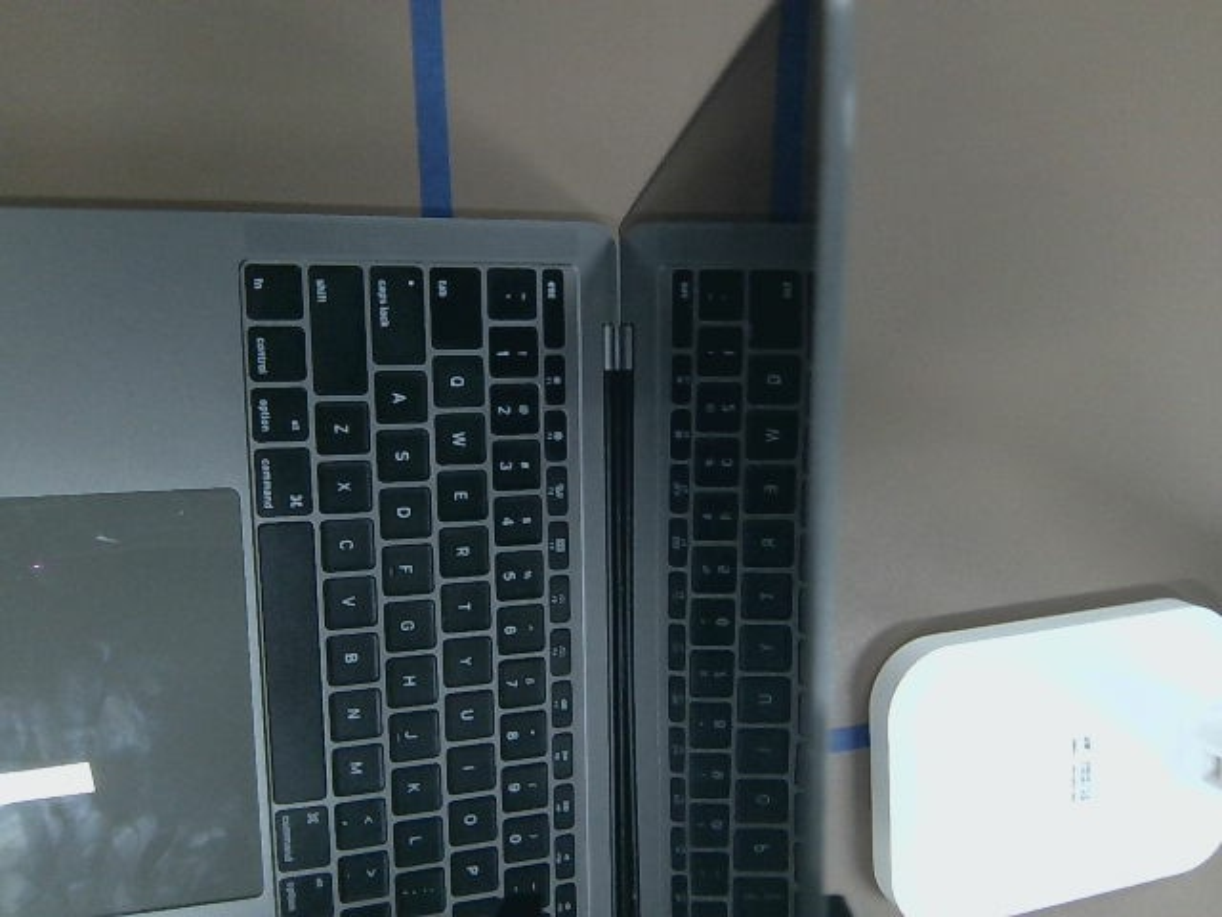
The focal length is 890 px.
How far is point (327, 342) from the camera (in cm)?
28.6
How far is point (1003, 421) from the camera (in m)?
0.36
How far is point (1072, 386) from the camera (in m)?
0.36
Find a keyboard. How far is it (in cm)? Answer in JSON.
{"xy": [413, 400], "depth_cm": 29.4}
